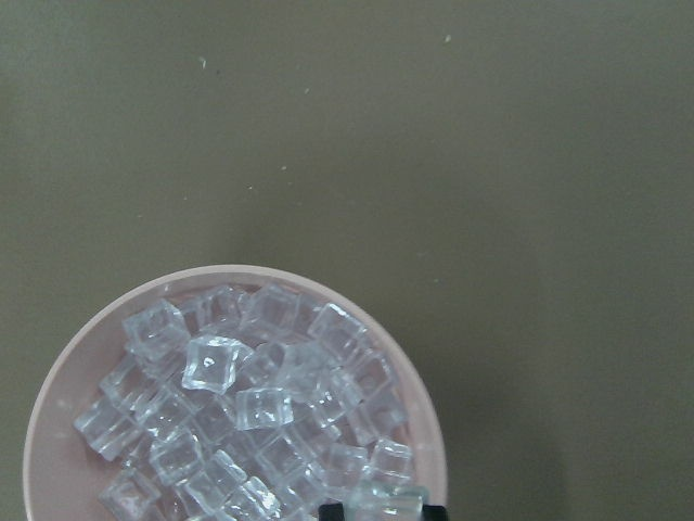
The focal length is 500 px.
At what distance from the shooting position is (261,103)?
1.059ft

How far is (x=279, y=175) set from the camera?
0.324 m

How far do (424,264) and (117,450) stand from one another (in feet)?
0.671

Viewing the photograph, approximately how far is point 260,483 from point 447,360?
0.133 meters

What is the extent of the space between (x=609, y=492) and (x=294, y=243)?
0.837 ft

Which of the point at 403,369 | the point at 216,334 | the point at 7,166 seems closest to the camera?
the point at 403,369

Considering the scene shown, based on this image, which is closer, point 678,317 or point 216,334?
point 216,334

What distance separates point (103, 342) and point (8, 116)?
0.629 feet

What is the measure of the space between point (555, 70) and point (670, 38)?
72mm

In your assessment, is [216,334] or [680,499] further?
[680,499]

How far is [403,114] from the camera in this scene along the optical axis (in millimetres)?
318

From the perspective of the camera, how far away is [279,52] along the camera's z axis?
0.321 m

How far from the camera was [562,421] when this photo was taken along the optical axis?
318 millimetres

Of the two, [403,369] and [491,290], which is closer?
[403,369]

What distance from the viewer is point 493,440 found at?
1.054ft

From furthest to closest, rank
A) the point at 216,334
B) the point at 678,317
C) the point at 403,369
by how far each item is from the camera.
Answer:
1. the point at 678,317
2. the point at 216,334
3. the point at 403,369

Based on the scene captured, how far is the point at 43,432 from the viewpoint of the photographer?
24.1 centimetres

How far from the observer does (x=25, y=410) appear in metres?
0.338

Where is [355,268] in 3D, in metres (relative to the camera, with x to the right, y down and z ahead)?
(0.005, 0.003, 0.324)

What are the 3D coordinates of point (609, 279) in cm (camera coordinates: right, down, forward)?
(16.3, 1.0, 31.4)

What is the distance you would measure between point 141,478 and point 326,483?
10.3cm

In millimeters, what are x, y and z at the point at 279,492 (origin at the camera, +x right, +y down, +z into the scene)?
(-37, 123, 270)

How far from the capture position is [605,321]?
315 mm
